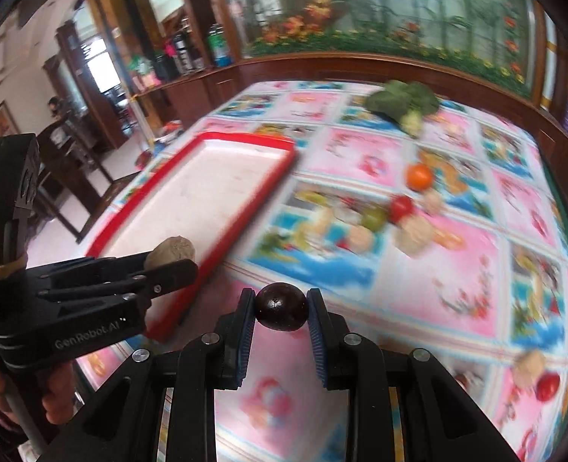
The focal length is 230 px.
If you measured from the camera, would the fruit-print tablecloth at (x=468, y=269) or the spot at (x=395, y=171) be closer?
fruit-print tablecloth at (x=468, y=269)
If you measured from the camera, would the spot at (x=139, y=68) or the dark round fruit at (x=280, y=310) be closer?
dark round fruit at (x=280, y=310)
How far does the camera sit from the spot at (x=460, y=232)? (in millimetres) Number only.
202
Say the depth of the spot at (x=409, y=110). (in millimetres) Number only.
298
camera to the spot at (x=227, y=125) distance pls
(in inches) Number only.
17.3
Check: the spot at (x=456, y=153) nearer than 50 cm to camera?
yes
